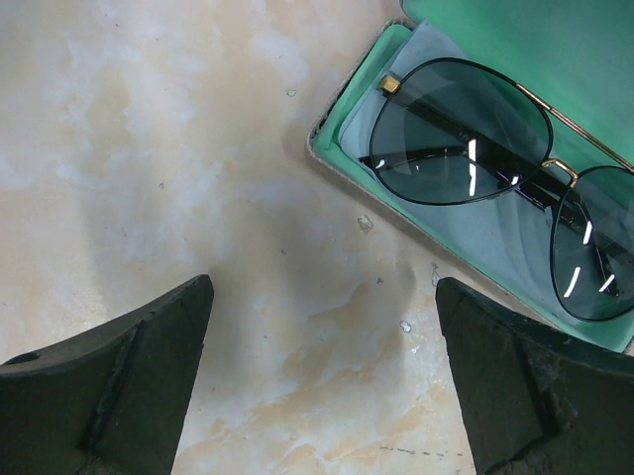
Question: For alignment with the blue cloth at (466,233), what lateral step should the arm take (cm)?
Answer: 5.9 cm right.

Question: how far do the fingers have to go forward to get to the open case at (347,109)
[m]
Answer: Approximately 0.053 m.

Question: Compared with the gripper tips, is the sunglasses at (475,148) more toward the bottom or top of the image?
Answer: Top.

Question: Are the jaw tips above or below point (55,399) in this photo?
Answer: Above.

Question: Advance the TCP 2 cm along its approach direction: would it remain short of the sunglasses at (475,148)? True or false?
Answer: True.

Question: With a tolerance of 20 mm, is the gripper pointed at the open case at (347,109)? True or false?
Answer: False.

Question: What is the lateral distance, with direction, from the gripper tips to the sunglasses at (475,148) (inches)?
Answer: 2.3 in right.

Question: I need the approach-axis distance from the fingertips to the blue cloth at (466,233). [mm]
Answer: Approximately 25 mm.

